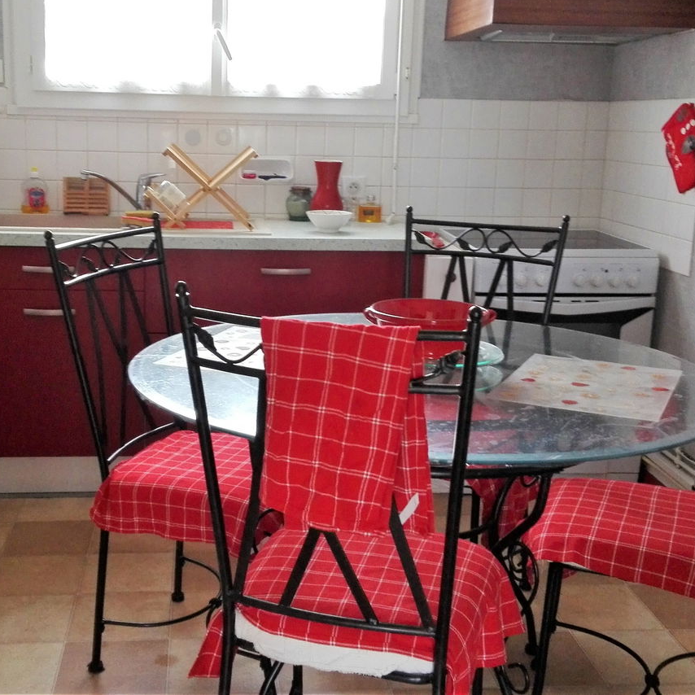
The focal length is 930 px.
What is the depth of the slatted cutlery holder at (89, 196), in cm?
340.1
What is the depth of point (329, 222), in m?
3.114
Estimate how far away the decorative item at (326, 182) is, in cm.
338.5
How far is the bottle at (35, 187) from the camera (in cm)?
334.1
